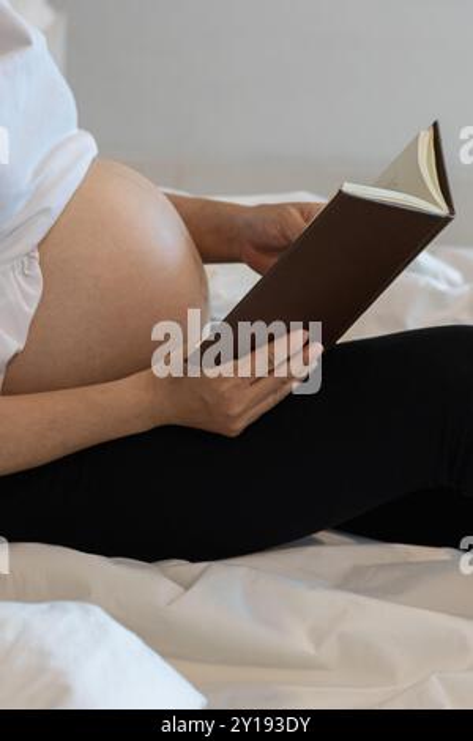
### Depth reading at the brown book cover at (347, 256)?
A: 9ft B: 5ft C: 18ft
B

